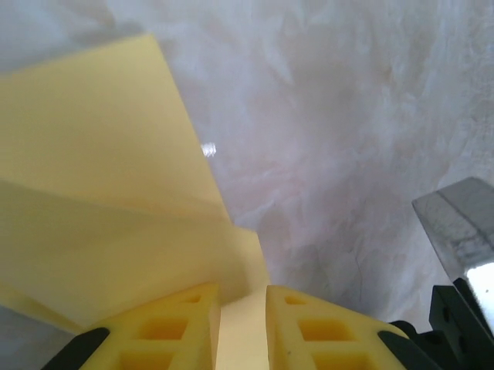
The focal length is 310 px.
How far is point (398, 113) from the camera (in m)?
0.18
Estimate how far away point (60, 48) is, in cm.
7.3
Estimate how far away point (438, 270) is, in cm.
25.0
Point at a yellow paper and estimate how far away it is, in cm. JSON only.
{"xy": [96, 129], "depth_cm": 7.9}
